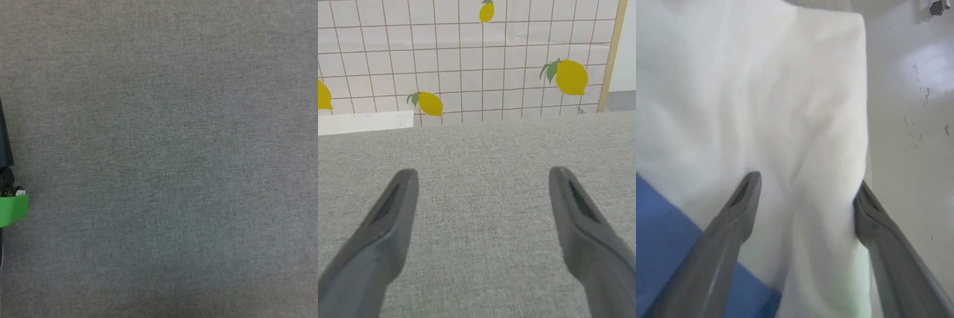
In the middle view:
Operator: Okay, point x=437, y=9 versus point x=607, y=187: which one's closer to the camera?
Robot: Point x=607, y=187.
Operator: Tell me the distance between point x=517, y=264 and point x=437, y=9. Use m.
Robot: About 0.643 m.
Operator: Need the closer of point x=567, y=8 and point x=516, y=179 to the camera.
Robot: Point x=516, y=179.
